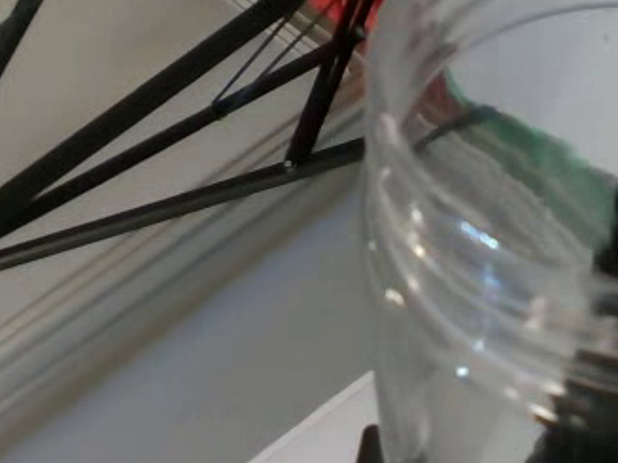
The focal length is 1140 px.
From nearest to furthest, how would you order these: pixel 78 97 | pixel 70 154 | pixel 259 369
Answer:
pixel 70 154, pixel 259 369, pixel 78 97

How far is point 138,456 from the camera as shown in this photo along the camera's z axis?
101.1 centimetres

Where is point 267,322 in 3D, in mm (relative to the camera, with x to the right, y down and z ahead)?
(-39, 85, 1064)

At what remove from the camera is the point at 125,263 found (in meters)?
1.131

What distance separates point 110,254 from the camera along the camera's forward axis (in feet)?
3.747

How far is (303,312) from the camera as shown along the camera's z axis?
104.7 cm

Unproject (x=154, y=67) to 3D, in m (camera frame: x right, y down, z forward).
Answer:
(-0.220, -0.234, 1.652)

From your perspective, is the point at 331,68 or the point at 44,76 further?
the point at 44,76

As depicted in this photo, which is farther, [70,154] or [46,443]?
[46,443]

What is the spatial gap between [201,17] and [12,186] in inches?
34.31

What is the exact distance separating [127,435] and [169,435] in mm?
50

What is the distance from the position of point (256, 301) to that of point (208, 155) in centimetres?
19.6

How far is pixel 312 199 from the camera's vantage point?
1.154 meters

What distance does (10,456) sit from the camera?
110.2cm

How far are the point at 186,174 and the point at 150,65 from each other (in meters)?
0.508

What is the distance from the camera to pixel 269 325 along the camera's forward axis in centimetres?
105.8

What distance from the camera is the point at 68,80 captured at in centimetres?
177.9

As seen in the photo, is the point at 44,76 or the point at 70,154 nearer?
the point at 70,154

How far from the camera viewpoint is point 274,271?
1118 mm

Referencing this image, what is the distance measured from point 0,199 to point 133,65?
0.847m

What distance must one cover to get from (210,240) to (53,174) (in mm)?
269

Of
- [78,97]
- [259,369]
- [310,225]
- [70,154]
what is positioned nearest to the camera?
[70,154]

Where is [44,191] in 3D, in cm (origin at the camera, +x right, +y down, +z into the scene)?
(-22.1, -3.3, 96.9)
